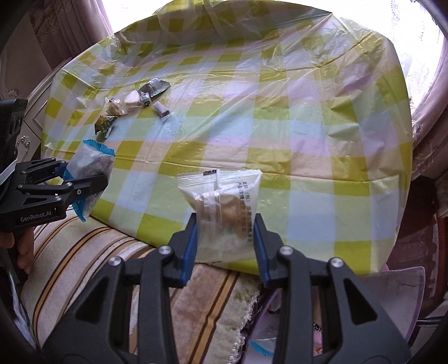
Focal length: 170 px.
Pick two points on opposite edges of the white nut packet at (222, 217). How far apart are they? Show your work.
Physical size ≈ 6.7 cm
Opposite edges: (219, 169), (226, 262)
Size in pixels = √((226 − 219)² + (262 − 169)²) = 93 px
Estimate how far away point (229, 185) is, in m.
0.112
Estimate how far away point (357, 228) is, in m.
0.150
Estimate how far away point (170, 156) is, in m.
0.232
